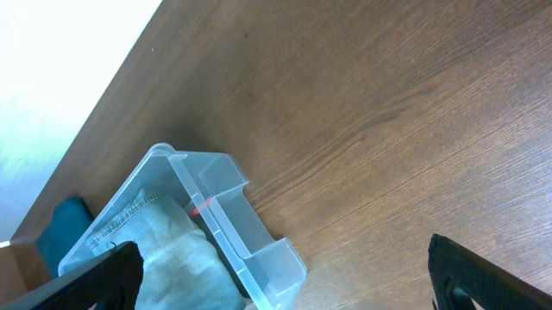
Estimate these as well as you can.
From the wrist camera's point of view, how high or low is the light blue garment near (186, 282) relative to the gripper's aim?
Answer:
I'd say 10.9 in down.
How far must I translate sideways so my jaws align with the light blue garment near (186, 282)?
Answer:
About 5.2 in to the left.
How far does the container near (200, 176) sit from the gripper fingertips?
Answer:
The container near (200, 176) is 11.3 in away.
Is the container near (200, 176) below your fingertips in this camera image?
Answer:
No.
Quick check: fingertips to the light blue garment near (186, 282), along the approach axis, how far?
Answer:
8.9 in in the pointing direction.
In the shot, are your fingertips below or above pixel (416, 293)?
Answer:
In the shot, the fingertips are above pixel (416, 293).
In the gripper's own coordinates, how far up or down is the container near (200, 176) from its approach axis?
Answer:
Move the gripper 4.2 in down.
